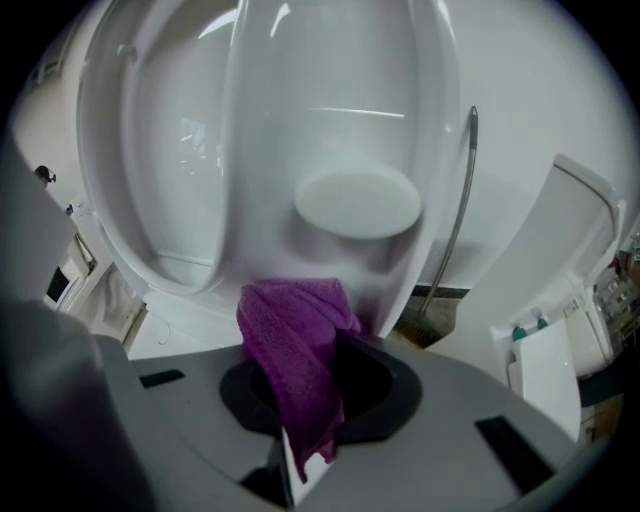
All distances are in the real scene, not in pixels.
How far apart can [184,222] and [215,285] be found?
9.6cm

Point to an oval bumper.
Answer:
[357,203]

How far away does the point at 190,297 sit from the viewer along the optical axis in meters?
0.18

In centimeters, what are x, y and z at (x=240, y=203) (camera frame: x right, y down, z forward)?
(-8.2, -5.1, 13.5)

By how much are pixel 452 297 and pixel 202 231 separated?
98.5cm

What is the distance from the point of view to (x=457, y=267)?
55.5cm

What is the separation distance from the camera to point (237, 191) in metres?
0.13

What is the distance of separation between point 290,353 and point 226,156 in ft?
0.54

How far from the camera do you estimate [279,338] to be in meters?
0.07

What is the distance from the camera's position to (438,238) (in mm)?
490

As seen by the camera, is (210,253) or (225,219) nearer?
(225,219)

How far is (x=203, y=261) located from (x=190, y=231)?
5.0 centimetres

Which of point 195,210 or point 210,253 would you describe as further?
point 210,253

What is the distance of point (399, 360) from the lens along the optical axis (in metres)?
0.06

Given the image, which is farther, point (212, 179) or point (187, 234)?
point (187, 234)

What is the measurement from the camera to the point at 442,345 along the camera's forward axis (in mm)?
357

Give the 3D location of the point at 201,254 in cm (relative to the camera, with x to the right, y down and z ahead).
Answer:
(-17.6, -0.1, 18.5)

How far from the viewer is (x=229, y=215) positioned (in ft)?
0.47
